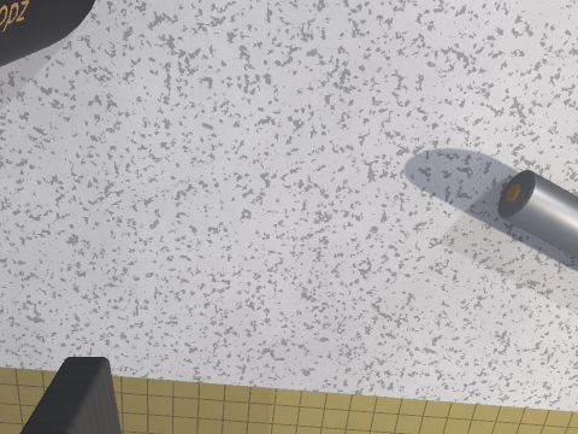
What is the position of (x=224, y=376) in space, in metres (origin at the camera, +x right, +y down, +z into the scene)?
(-0.026, 0.064, 0.240)

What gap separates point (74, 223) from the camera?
0.21m

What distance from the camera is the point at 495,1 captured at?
17.7 cm

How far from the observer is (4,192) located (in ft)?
0.68

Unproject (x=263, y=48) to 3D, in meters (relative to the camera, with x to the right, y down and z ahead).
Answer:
(-0.008, -0.052, 0.185)

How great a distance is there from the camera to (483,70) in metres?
0.19

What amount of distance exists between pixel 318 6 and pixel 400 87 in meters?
0.04

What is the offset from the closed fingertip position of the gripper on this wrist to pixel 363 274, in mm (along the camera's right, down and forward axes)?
(14, -7, 126)

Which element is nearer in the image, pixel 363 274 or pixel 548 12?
pixel 548 12

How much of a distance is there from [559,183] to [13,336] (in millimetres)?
211

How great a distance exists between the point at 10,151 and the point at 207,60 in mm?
74

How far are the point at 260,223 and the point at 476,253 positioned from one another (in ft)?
0.26

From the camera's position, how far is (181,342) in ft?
0.77

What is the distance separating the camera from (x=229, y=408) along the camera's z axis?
1054 millimetres

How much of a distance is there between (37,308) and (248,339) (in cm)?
8.1

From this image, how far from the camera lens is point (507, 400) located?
243 millimetres

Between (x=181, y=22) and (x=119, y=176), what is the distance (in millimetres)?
56

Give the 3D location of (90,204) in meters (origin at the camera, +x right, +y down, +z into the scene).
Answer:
(-0.069, -0.004, 0.209)

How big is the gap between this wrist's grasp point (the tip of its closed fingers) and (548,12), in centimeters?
14.1

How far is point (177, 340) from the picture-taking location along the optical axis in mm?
233

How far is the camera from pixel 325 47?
0.605 ft
